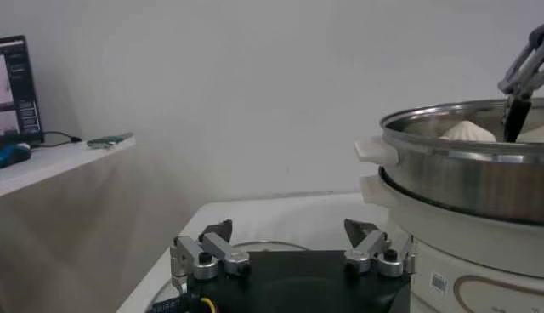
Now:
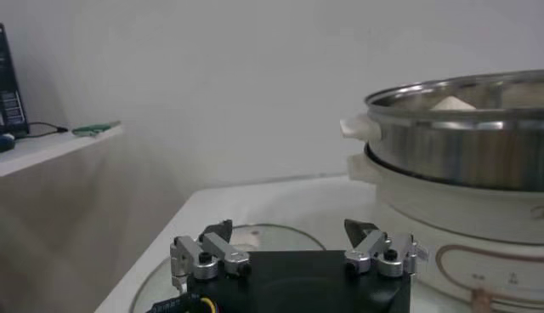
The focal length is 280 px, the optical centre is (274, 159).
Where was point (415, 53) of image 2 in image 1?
[427, 73]
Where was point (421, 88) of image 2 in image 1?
[436, 110]
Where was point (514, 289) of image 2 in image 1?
out of view
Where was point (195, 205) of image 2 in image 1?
[204, 218]
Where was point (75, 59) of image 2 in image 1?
[91, 70]
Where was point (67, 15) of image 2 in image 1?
[86, 29]
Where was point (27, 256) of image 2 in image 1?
[33, 263]
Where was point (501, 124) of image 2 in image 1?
[521, 158]
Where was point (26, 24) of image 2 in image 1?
[47, 36]
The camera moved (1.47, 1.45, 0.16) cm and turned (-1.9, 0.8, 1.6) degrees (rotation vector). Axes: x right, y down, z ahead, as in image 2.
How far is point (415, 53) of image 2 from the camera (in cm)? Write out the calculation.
Same point in image 1: (427, 73)
Lens distortion: small
With the camera's turn undone = (427, 73) rotated by (1.9, -0.8, -1.6) degrees = (421, 59)
Disparity in x = 421 - 415 = 6 px, too small to triangulate
Estimated depth ≈ 60.6 cm
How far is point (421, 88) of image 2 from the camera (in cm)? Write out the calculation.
Same point in image 1: (436, 110)
Lens distortion: small
With the camera's turn undone = (436, 110) rotated by (1.9, -0.8, -1.6) degrees = (430, 96)
Disparity in x = 430 - 421 = 9 px, too small to triangulate
Estimated depth ≈ 44.7 cm
